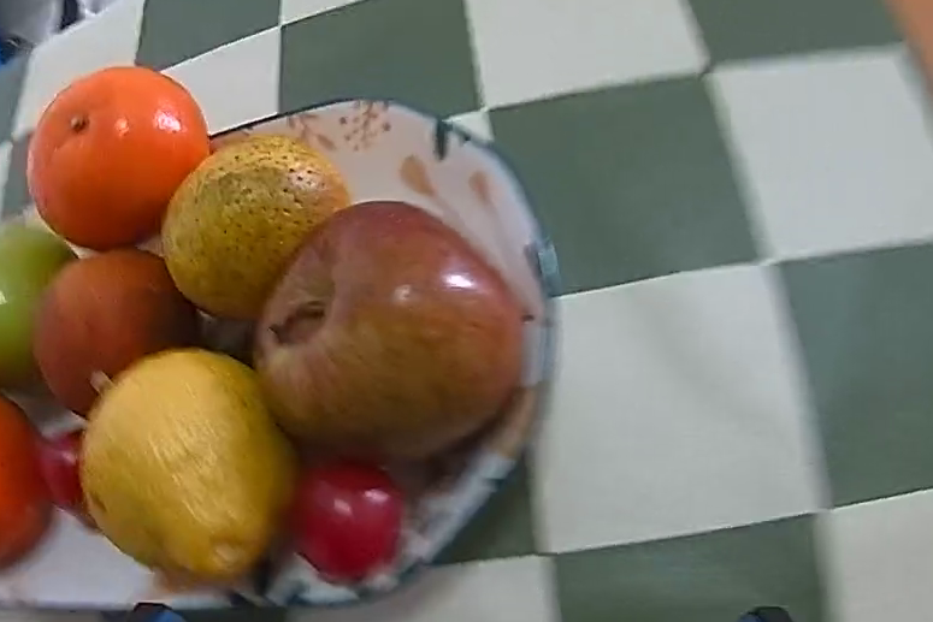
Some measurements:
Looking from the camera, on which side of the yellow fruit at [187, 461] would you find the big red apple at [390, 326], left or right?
Right.
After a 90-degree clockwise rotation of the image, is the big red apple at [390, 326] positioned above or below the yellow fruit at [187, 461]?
Below.
